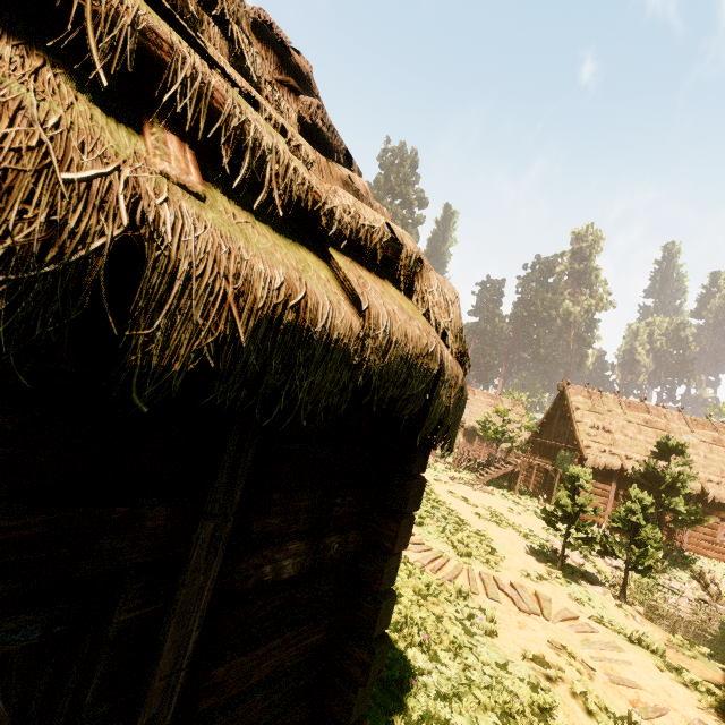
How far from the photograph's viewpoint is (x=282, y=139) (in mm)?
1814

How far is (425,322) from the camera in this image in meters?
2.55

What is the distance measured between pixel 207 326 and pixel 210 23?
2238 millimetres

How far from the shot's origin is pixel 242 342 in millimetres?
1260

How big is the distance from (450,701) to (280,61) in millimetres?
7674

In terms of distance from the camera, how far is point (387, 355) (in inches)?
76.2

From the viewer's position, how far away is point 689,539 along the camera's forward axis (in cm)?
1947

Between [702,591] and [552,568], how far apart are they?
9278 mm

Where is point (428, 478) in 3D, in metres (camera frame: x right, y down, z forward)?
(3.66, 6.41, 20.02)

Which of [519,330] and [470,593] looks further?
[519,330]

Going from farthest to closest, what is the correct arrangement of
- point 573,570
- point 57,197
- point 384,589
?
point 573,570 → point 384,589 → point 57,197

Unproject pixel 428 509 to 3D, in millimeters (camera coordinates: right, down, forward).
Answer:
(2597, 5748, 14203)

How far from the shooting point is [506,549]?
13.0m

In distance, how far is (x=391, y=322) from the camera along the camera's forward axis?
6.37 feet

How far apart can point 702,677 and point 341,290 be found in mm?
12602

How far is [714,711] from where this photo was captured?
7.29 meters

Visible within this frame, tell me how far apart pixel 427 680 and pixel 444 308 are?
5.40 metres

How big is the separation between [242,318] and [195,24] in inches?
80.0

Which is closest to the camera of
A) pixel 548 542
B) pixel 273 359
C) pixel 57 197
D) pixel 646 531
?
pixel 57 197

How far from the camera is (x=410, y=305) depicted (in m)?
2.58

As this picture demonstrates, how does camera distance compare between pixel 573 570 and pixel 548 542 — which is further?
pixel 548 542

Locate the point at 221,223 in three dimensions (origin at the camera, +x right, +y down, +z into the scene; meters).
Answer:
(-0.49, -0.48, 1.25)

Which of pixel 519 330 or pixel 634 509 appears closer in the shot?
pixel 634 509
